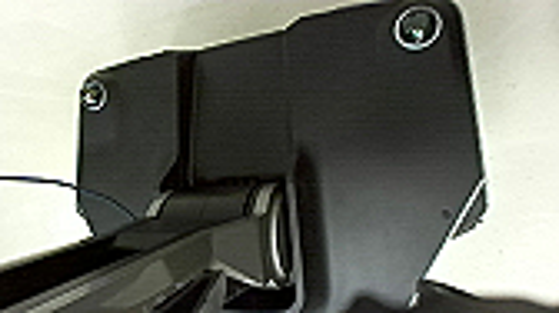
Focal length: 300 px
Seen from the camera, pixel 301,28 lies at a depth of 16.8 in.
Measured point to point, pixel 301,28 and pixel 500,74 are 16.7 in apart.
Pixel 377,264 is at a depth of 14.8 in.
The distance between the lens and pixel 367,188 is 15.2 in.
